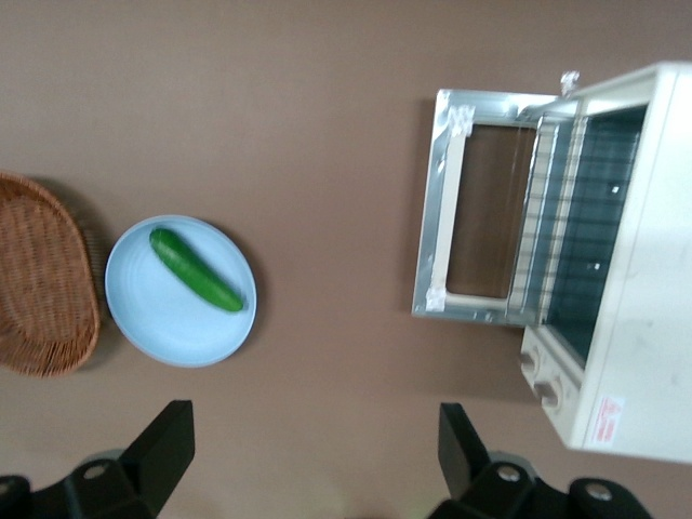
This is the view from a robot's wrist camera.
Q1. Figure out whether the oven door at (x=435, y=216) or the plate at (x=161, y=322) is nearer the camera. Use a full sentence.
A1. In this photo, of the plate at (x=161, y=322) and the oven door at (x=435, y=216), the one closer to the camera is the oven door.

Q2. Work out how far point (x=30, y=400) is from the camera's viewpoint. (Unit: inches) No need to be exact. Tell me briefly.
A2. In camera coordinates, point (x=30, y=400) has a depth of 27 inches.

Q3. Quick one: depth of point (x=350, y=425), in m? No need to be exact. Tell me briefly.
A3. Point (x=350, y=425) is at a depth of 0.66 meters.

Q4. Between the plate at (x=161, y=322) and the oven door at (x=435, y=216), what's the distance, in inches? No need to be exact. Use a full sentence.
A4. distance from the plate at (x=161, y=322) to the oven door at (x=435, y=216) is roughly 17 inches

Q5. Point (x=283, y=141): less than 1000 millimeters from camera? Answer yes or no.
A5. yes

